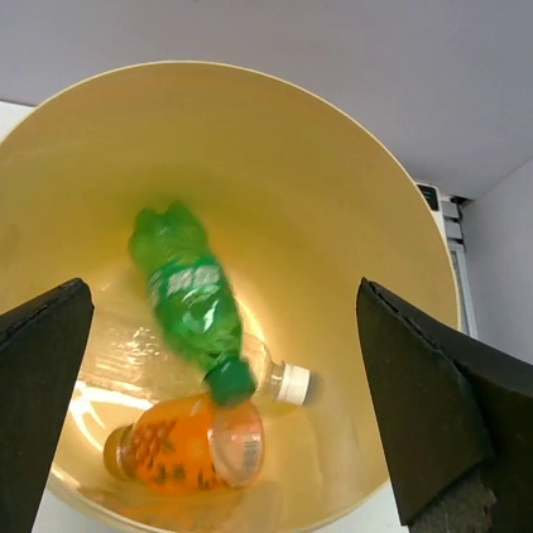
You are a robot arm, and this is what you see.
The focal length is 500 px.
- If the image is covered over from the top downward, is the green bottle at (188, 287) hidden before the green cap at (231, 380)?
- yes
- If the robot collected items in top-down order as shown in the photo, which of the green bottle at (188, 287) or the green cap at (231, 380) would be collected earlier?
- the green bottle
